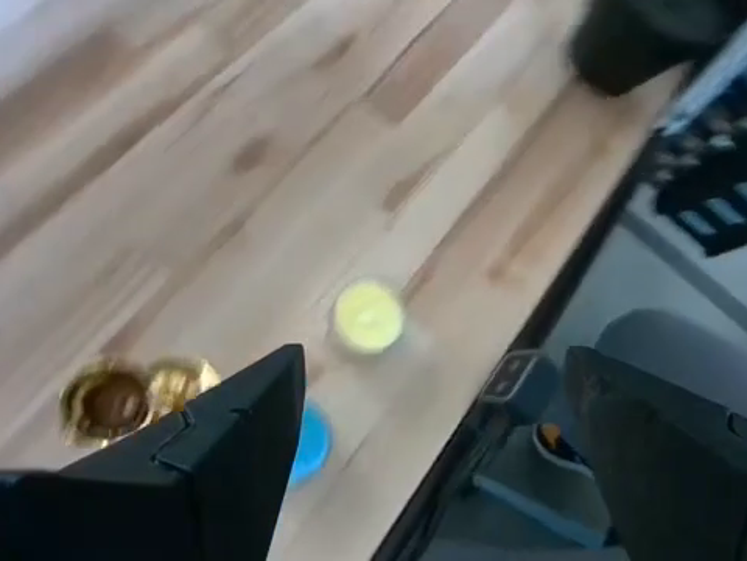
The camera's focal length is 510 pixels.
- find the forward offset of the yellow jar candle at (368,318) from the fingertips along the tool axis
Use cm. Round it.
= 22
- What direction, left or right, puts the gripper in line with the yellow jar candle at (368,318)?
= left
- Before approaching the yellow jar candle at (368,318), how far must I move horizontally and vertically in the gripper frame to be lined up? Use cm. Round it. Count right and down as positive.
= [-2, 8]
